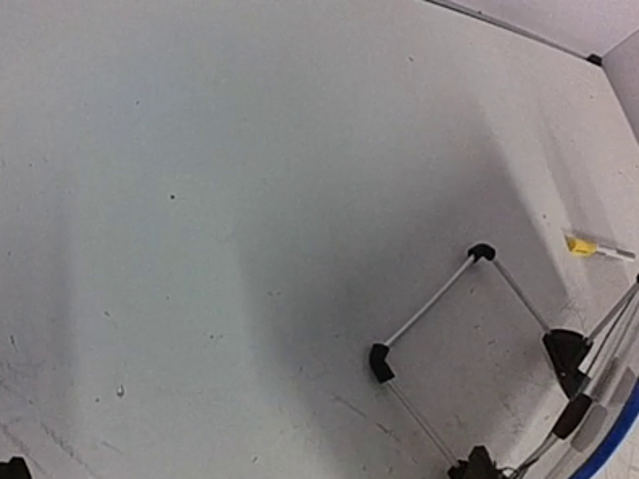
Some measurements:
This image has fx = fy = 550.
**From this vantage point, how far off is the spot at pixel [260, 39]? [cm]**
41

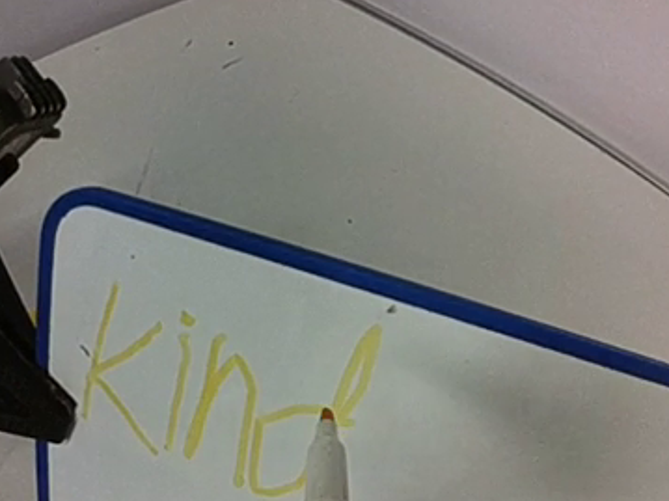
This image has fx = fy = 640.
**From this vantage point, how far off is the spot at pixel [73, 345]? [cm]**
21

